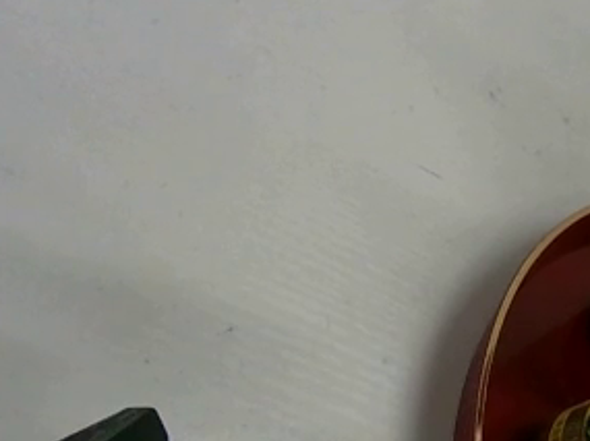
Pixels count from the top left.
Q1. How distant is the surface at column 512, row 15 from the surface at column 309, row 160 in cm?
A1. I'd say 16.4 centimeters.

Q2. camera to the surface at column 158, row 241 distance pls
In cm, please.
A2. The depth is 25.7 centimeters.

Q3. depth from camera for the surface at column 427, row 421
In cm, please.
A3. The depth is 26.4 centimeters.

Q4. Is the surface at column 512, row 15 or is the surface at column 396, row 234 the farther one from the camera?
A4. The surface at column 512, row 15.

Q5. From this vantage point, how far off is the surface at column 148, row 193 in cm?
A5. It's roughly 26.4 centimeters from the lens.

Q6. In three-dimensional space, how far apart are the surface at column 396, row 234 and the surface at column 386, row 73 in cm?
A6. Looks like 7.6 centimeters.

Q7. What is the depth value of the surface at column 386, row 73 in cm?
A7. 34.0 centimeters.

